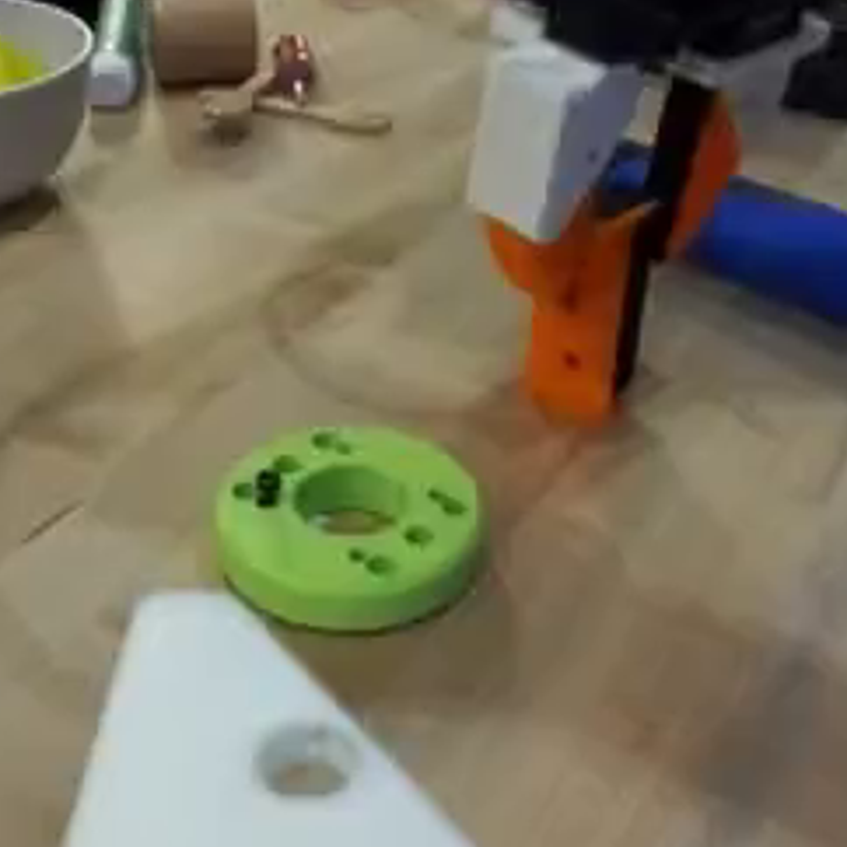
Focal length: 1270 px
need width of the green round disc
3.4 inches
what depth is the green round disc at
17.4 inches
